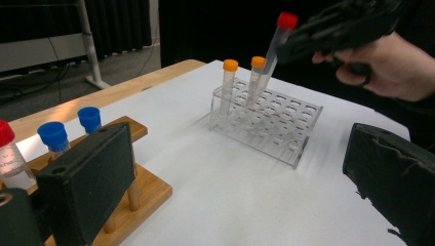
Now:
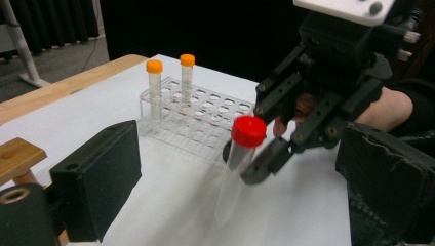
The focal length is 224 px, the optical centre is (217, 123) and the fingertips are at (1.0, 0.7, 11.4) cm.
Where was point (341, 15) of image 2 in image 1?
out of view
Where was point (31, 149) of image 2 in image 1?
[137, 125]
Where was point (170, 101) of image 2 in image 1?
[240, 99]
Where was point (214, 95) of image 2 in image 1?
[280, 97]
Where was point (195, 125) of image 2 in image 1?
[262, 122]
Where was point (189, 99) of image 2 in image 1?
[257, 99]
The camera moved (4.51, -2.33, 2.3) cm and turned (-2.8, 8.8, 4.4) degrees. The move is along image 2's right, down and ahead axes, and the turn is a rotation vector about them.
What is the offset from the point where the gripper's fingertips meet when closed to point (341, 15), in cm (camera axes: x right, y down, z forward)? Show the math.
Same point in image 1: out of view, so can't triangulate
Estimated depth: about 13.7 cm
Right of the camera = (x - centre x) * depth / focal length = (341 - 217) * 13.7 / 224 = 7.6 cm
Down from the camera = (y - centre y) * depth / focal length = (15 - 123) * 13.7 / 224 = -6.6 cm
From the fingertips = (right, down, depth) - fingertips = (7.6, -6.6, 13.7) - (1.0, 0.7, 11.4) = (6.6, -7.3, 2.3) cm
Between the fingers? no
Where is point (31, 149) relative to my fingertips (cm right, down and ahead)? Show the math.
Same point in image 1: (137, 125)
Lens distortion: small
Corrected for the turn = (137, 125) rotated by (2.8, -8.8, -4.4) degrees = (96, 122)
Disparity in x = 96 - 31 = 65 px
Pixels from centre = 96 - 217 = -121 px
Depth = (focal length * move right - pixels from centre * move ahead) / disparity = (224 * 4.51 - (-121) * 2.3) / 65 = (1010.24 - (-278.3)) / 65 = 1288.54 / 65 = 19.8 cm
Right of the camera: about -16.7 cm
Down from the camera: about 2.3 cm
From the fingertips = (right, down, depth) - fingertips = (-16.7, 2.3, 19.8) - (1.0, 0.7, 11.4) = (-17.7, 1.6, 8.4) cm
Between the fingers? no
